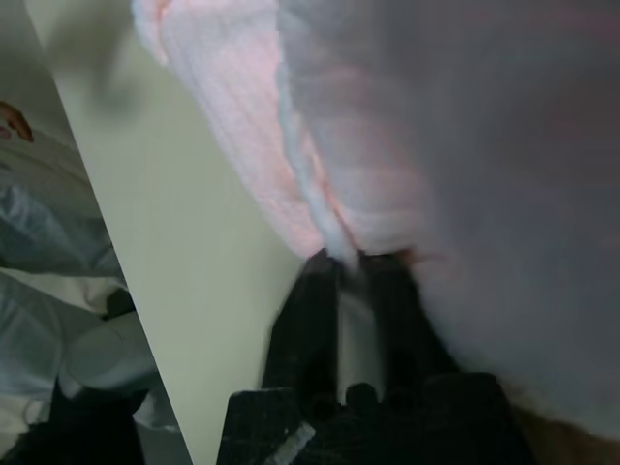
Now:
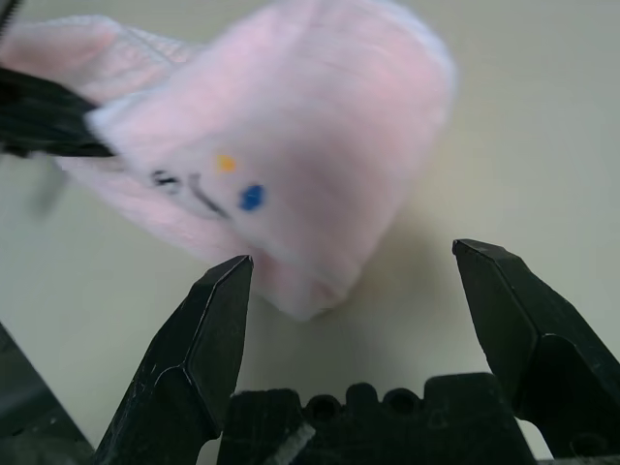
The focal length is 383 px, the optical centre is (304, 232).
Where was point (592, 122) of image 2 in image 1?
out of view
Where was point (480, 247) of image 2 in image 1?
on the gripper
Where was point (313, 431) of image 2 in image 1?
on the gripper
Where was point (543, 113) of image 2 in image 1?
out of view
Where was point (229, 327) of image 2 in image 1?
on the gripper
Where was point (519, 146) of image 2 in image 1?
out of view
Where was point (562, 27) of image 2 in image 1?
out of view
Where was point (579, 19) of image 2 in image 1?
out of view
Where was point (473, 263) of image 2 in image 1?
on the gripper
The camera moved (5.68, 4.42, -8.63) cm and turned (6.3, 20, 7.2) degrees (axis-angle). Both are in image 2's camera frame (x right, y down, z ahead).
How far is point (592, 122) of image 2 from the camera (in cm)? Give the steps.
In image 1: out of view, so can't triangulate
Estimated depth ≈ 18.2 cm
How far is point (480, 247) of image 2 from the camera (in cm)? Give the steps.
In image 1: it moves with the camera, so can't triangulate
Estimated depth ≈ 11.1 cm
